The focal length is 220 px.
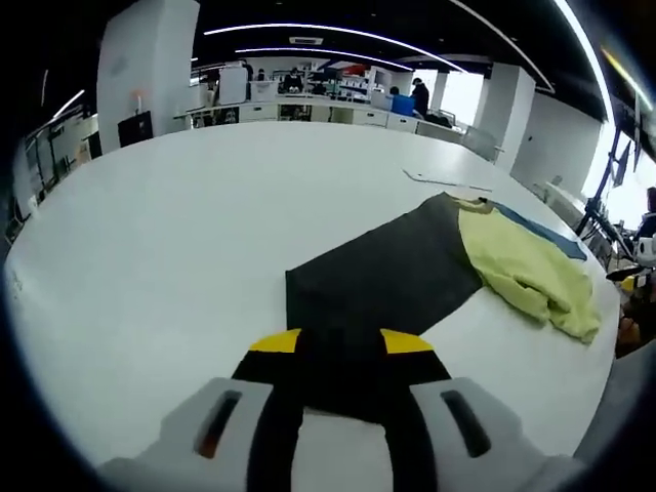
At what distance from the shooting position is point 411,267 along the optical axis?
22.2 cm

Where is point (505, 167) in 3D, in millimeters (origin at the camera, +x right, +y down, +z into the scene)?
(3407, -1486, 3210)

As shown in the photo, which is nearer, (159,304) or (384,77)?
(159,304)

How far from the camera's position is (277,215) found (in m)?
0.266

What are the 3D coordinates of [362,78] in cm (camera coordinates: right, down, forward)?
(66.6, -441.9, 464.1)

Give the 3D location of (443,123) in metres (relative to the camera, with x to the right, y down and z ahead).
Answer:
(1.405, -1.564, 2.324)

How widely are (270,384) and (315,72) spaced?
6335mm

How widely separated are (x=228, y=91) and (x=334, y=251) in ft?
7.289

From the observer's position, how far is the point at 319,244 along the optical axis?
0.766 ft

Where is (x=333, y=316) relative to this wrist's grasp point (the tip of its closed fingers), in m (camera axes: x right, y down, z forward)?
(-0.001, 0.010, 0.043)

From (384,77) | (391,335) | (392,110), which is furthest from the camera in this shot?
(384,77)

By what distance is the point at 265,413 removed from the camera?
4.7 centimetres

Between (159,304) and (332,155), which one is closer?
(159,304)

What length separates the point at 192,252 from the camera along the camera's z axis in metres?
0.196

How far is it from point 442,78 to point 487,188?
636.3cm

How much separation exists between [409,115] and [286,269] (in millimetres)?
2716

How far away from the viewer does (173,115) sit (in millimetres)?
1468

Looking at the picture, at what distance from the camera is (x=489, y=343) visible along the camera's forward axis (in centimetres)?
15.1

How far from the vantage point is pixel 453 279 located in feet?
0.699

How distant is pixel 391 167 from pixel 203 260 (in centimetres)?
42.1

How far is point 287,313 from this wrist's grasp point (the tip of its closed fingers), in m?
0.055

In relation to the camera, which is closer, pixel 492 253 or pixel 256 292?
pixel 256 292

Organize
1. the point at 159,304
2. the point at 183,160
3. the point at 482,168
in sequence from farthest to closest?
the point at 482,168, the point at 183,160, the point at 159,304

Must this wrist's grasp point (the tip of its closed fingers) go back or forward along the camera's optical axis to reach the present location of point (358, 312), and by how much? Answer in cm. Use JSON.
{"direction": "forward", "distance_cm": 4.9}

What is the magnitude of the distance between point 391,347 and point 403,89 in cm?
721.9

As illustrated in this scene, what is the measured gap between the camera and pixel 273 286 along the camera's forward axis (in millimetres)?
183

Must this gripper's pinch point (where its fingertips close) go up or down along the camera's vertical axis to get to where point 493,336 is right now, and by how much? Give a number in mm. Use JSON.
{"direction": "down", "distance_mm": 45}
